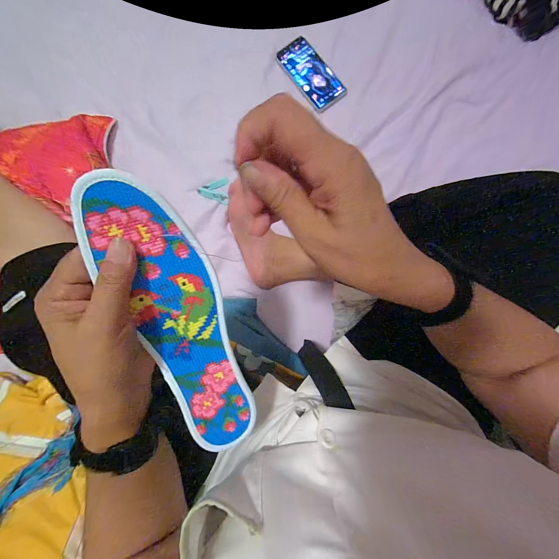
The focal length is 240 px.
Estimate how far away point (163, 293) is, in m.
0.191
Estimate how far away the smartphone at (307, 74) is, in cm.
52.1
